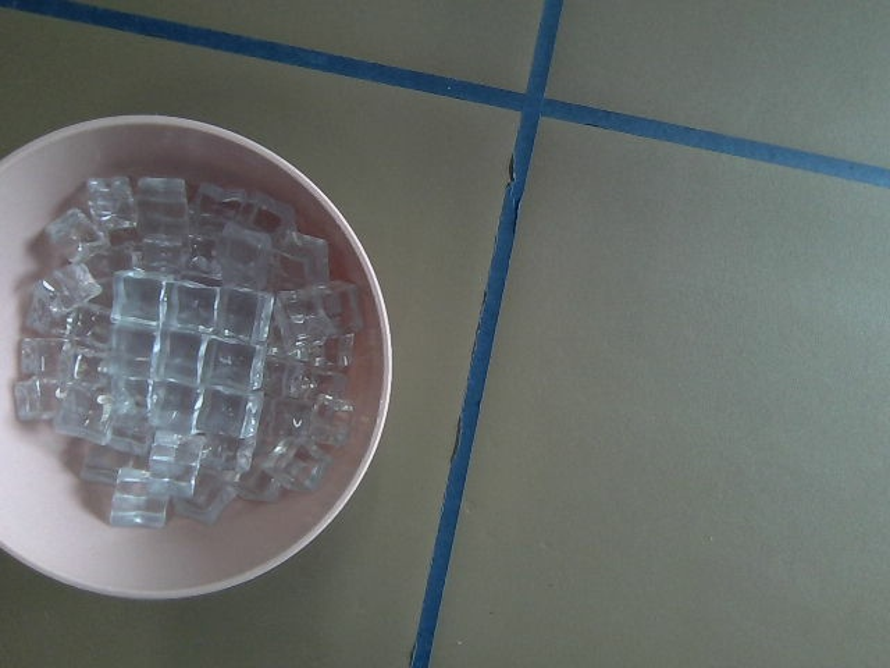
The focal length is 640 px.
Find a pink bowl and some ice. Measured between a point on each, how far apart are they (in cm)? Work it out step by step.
Pink bowl: pixel (53, 528), depth ≈ 29.0 cm
Ice: pixel (73, 233), depth ≈ 30.7 cm
Difference across the image ≈ 13.6 cm
Depth difference = 30.7 - 29.0 = 1.7 cm
Total distance = √(difference across the image² + depth difference²) = √(13.6² + 1.7²) = 13.7 cm
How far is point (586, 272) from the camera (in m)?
0.363
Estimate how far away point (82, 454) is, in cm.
31.8
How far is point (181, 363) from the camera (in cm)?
30.9
